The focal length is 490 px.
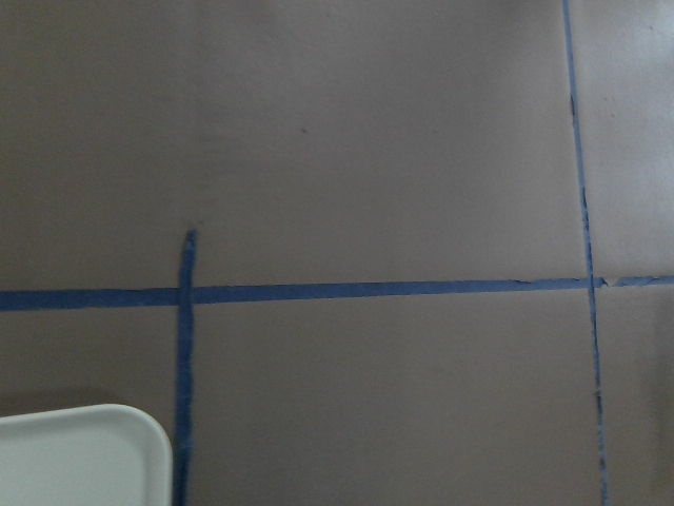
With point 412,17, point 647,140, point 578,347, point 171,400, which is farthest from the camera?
point 647,140

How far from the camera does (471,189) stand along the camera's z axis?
41.4cm

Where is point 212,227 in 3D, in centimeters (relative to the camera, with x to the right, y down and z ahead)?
(-7.5, -1.7, 29.3)

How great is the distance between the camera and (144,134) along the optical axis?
27.8cm

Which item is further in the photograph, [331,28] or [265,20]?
[331,28]

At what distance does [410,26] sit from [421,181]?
5.04 inches

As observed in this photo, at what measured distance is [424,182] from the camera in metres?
0.388

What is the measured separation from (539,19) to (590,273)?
0.261 m

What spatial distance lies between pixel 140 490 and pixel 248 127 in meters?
0.217

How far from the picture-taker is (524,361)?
42.8cm

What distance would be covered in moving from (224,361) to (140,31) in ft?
0.649

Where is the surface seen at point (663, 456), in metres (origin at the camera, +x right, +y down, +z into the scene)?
(0.359, 0.221, 0.534)

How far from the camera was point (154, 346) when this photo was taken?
26.9cm

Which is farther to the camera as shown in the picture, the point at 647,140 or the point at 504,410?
the point at 647,140

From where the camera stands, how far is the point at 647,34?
613 mm

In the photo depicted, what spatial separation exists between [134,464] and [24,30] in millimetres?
233

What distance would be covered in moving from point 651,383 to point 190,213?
0.522 meters

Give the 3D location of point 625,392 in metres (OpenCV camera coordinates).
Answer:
(0.297, 0.142, 0.505)

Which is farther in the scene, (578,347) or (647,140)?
(647,140)

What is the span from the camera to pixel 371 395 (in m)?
0.340

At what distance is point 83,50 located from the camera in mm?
266

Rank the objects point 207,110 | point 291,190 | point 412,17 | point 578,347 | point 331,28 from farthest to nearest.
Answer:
point 578,347 > point 412,17 > point 331,28 > point 291,190 > point 207,110

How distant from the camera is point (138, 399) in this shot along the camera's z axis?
0.859ft
